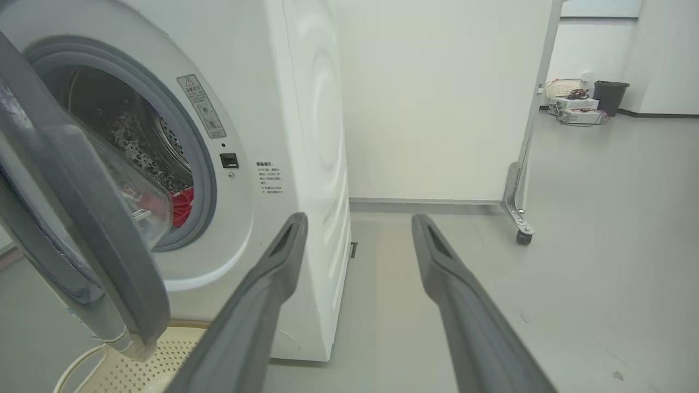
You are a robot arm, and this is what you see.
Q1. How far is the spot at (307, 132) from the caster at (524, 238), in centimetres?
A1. about 81.2 cm

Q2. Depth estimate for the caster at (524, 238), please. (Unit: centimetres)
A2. about 85.6 cm

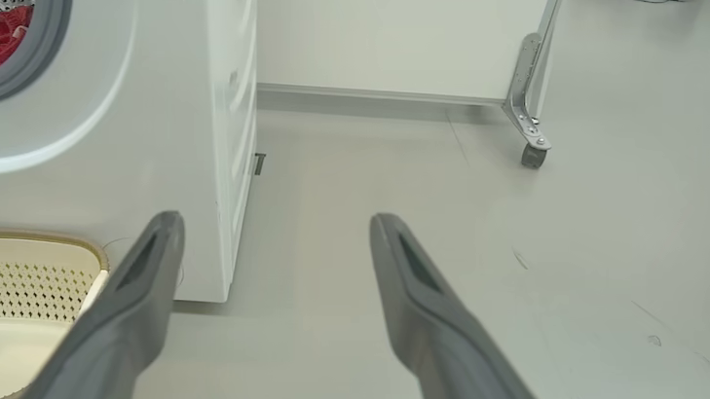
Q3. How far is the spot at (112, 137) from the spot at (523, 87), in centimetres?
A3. about 93.9 cm

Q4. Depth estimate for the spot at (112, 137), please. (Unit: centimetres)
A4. about 45.4 cm

